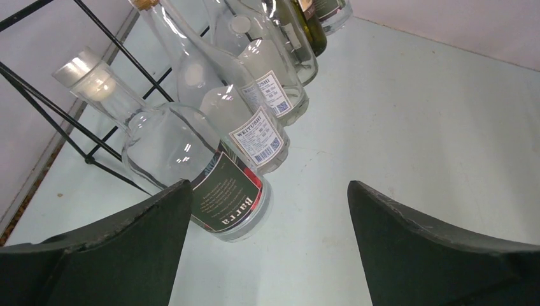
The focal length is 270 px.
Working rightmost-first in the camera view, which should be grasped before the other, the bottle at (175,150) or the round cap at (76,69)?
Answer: the bottle
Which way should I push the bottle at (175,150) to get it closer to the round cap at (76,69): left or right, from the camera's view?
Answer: left
